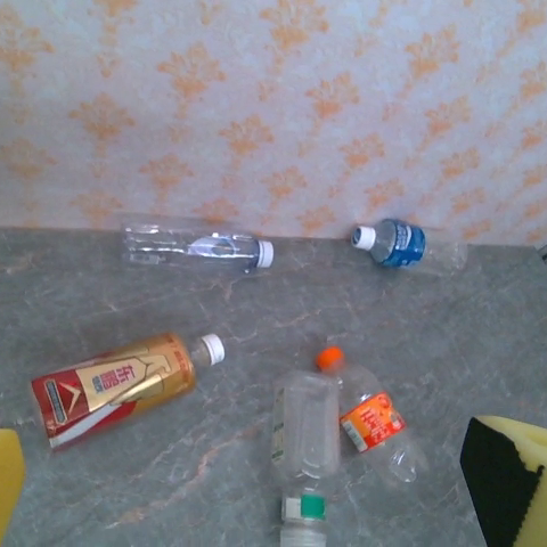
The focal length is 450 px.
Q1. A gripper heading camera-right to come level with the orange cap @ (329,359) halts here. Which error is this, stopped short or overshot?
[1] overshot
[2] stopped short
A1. 2

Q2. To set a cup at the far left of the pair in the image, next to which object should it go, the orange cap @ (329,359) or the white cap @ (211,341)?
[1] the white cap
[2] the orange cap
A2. 1

